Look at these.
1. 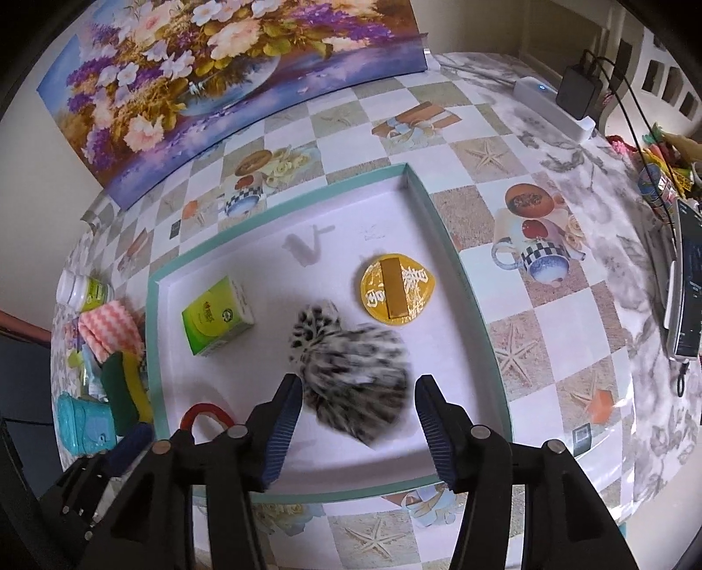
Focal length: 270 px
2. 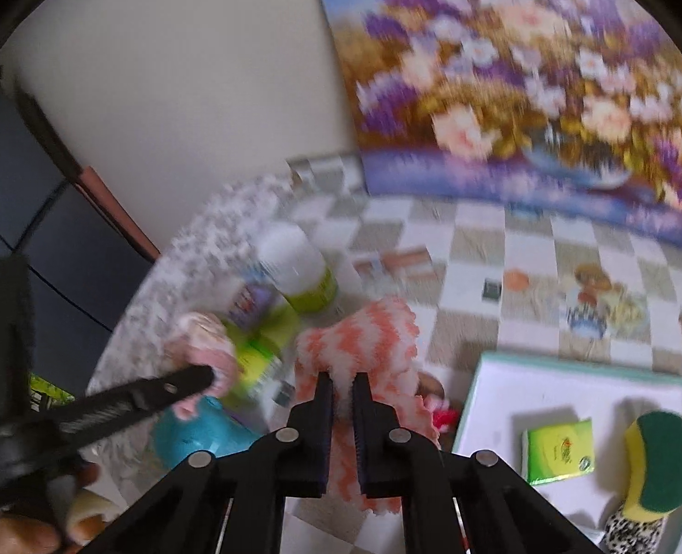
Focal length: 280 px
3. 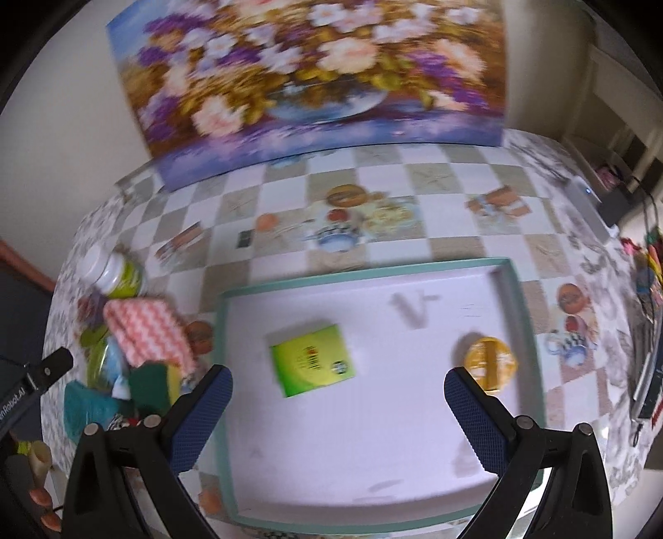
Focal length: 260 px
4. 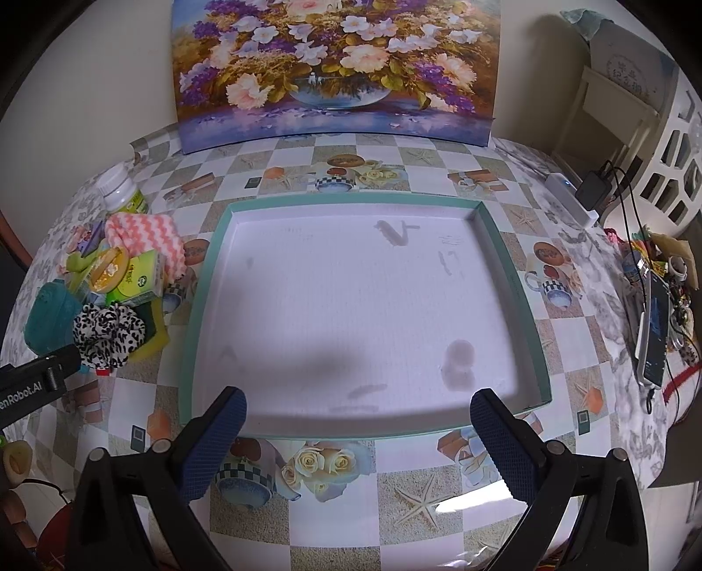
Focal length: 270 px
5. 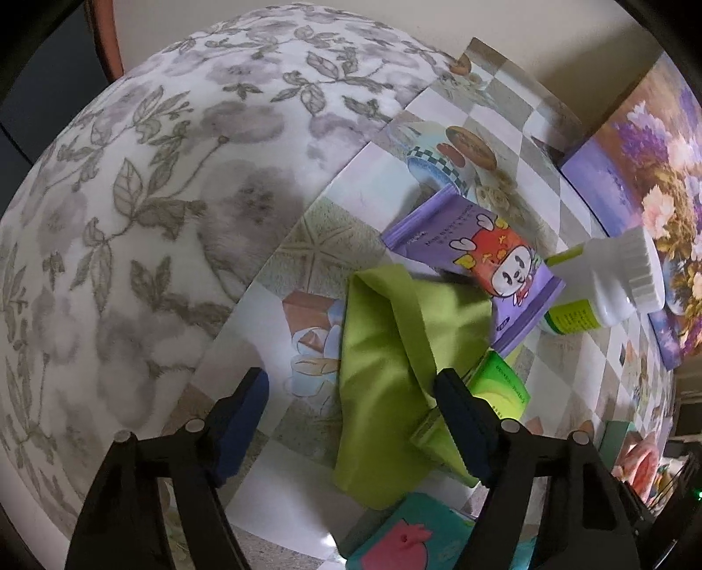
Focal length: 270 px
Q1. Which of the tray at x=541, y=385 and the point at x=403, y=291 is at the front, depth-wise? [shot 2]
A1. the tray at x=541, y=385

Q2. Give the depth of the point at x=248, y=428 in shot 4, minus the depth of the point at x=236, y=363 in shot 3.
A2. -5.2 centimetres

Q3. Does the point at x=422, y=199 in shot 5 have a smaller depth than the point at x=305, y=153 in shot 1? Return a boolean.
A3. true

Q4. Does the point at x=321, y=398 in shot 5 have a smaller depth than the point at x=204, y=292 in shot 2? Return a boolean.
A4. true

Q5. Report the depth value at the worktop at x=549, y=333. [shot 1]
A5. 17.1 centimetres

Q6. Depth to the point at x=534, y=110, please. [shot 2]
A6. 24.1 centimetres

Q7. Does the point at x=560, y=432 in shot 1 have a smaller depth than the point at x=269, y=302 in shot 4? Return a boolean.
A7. true

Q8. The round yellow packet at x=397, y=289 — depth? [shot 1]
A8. 18.4 centimetres

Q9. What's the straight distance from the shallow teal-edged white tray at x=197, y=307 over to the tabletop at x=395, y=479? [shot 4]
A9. 21.5 centimetres

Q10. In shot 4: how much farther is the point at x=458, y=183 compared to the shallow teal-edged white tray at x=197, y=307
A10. 13.0 centimetres

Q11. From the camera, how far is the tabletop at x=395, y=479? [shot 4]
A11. 17.2 centimetres

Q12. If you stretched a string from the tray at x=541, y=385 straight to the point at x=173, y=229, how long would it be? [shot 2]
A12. 136.8 centimetres

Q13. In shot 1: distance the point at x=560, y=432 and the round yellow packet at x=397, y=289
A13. 17.6 centimetres

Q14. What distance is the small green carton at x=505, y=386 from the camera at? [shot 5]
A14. 12.2 centimetres

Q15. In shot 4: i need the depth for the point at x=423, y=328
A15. 22.9 centimetres

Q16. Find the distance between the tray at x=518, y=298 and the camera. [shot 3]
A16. 20.2 centimetres

